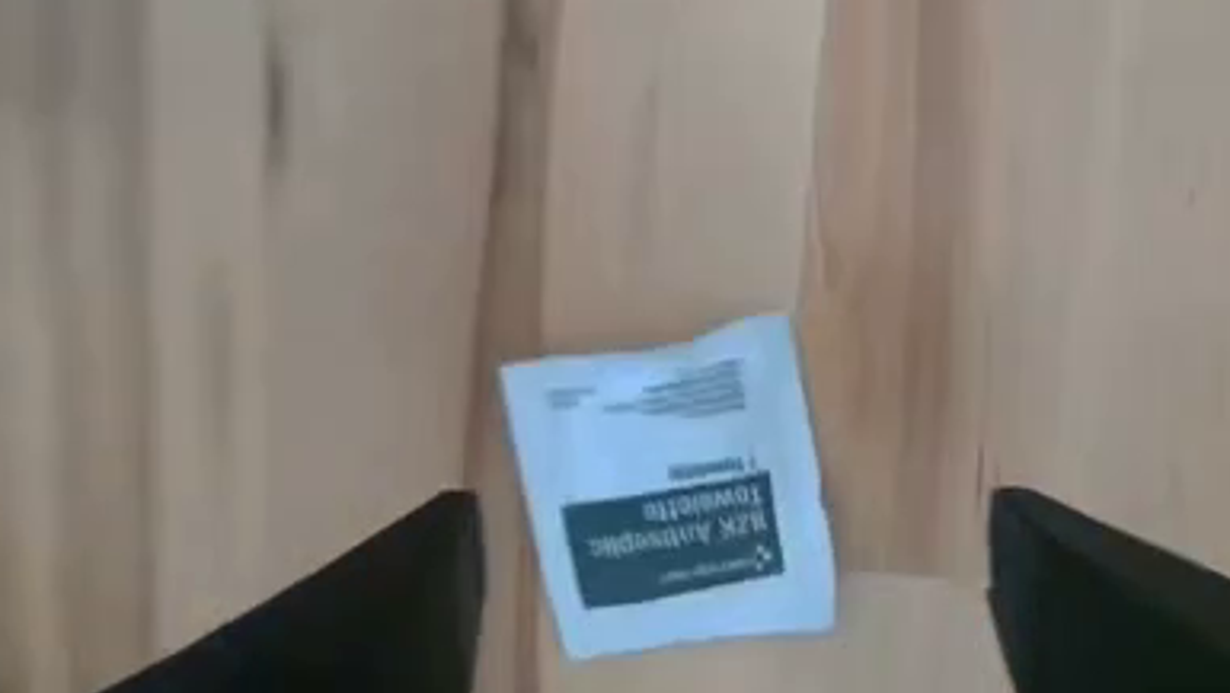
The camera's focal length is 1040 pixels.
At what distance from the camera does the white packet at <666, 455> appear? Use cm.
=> Roughly 17.9 cm from the viewpoint.
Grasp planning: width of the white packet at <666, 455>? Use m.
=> It measures about 0.051 m.
